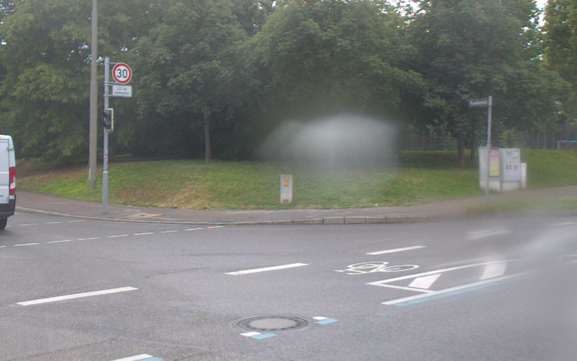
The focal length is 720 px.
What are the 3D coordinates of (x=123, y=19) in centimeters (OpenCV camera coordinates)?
(-790, -735, 3436)

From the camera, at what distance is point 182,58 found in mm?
29469

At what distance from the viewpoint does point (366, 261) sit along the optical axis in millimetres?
11145

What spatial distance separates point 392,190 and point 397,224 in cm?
512

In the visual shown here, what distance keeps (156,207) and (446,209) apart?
922 cm

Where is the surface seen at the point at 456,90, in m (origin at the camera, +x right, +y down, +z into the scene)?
(6.44, -3.30, 27.90)

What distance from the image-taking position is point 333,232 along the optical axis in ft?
52.8

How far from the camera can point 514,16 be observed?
96.4 ft

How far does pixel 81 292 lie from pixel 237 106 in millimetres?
21973

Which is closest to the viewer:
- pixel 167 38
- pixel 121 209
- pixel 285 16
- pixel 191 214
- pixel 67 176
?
pixel 191 214

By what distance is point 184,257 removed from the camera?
39.4 ft

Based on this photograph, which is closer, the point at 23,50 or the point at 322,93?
the point at 322,93

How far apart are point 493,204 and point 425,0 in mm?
12211

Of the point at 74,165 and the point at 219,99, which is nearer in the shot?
the point at 219,99

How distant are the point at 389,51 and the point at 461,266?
702 inches

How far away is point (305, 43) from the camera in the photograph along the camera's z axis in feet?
84.0

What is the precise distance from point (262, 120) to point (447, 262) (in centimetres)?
2785

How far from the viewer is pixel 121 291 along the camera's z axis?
8.74m

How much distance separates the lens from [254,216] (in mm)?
19807

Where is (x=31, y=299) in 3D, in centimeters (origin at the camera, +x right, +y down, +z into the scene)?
(-300, 132, 842)

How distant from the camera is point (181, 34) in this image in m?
30.1

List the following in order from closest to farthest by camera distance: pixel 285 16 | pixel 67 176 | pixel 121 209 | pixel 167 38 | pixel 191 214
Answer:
pixel 191 214 < pixel 121 209 < pixel 285 16 < pixel 167 38 < pixel 67 176

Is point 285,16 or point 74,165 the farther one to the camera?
point 74,165
